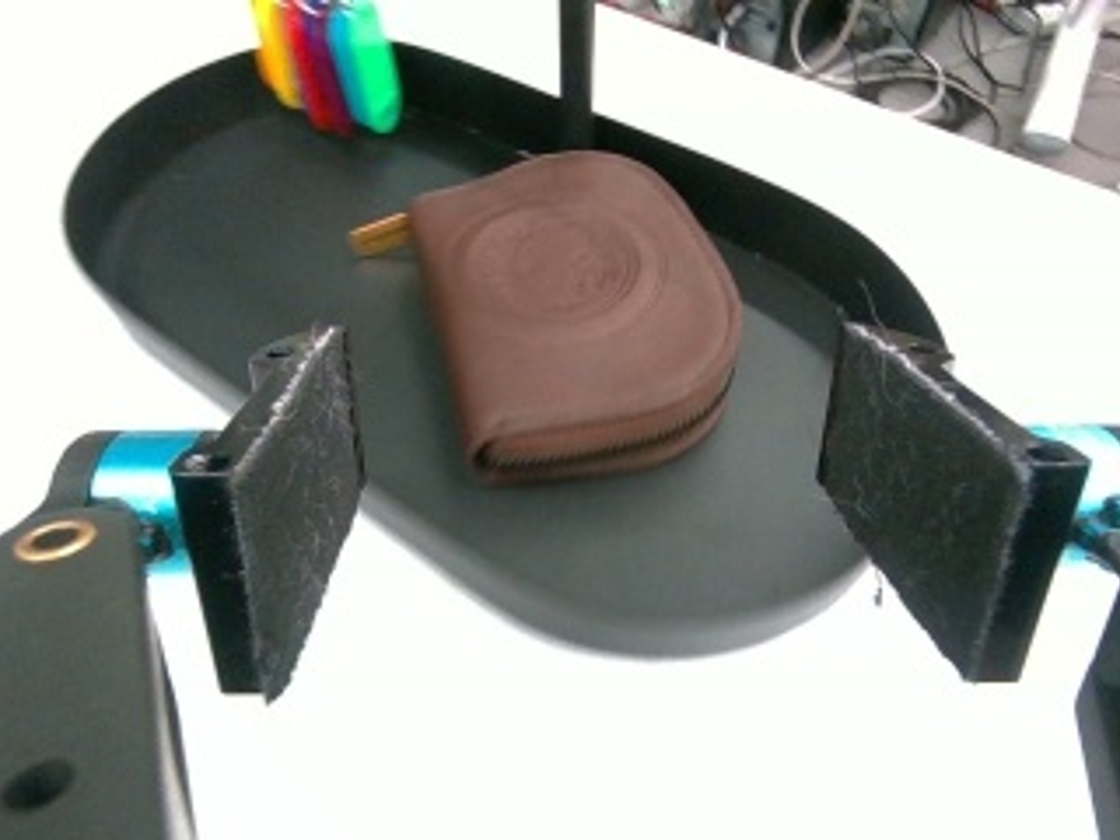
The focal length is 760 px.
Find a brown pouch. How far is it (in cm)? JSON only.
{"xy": [586, 306], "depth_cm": 21.2}
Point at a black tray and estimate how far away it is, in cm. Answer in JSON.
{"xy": [673, 561], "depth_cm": 19.7}
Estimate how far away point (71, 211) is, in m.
0.253
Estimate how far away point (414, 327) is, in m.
0.249
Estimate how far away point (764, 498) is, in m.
0.208
